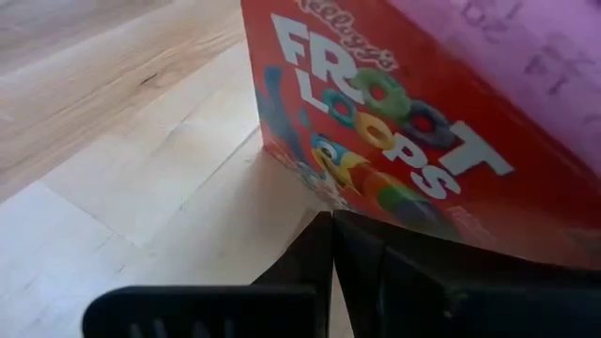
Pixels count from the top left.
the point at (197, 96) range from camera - 150 millimeters.
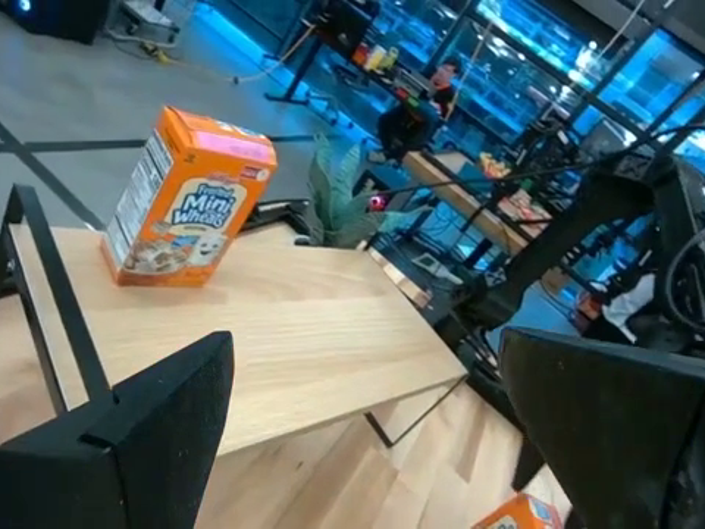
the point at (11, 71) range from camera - 2356 millimeters.
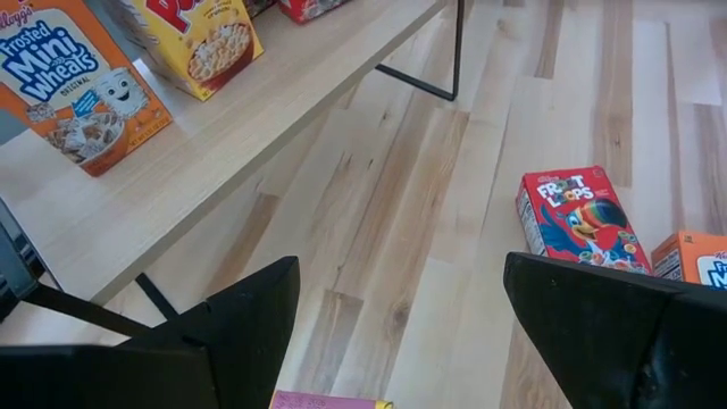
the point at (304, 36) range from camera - 328 millimeters.
